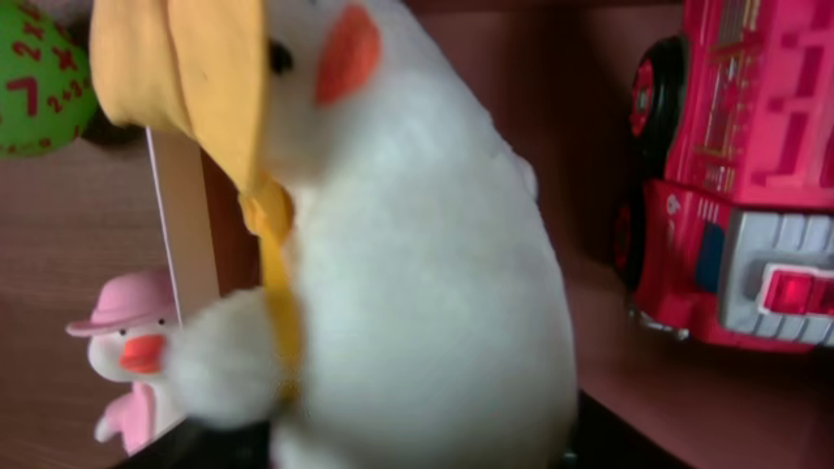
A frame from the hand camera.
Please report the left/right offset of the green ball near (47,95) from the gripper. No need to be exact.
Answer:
14 centimetres left
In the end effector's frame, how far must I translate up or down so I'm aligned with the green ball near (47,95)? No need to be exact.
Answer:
5 centimetres up
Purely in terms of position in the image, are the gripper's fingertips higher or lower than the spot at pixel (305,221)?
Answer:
Lower
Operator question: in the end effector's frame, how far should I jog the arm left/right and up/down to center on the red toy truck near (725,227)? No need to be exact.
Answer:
7 centimetres right, then 4 centimetres up
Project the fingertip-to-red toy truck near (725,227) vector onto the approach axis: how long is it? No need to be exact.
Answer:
Approximately 1 centimetre
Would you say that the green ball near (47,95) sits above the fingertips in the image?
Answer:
Yes
